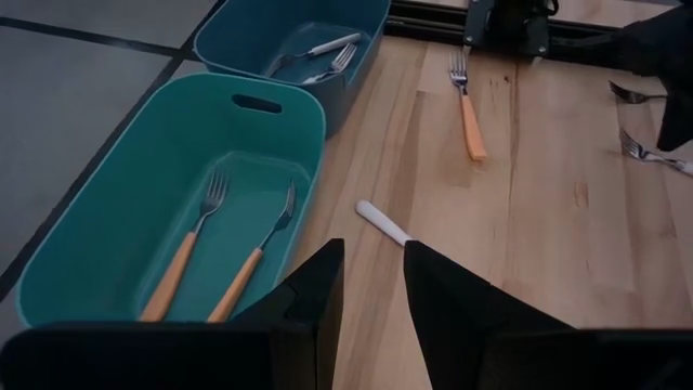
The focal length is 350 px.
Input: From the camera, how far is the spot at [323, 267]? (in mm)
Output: 83
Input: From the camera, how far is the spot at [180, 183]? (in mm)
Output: 413
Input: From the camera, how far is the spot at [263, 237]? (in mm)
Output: 403
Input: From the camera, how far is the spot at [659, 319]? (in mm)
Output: 351
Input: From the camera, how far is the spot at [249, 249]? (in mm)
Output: 396
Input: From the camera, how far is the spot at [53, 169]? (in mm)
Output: 1512
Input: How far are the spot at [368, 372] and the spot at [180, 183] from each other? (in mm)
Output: 296
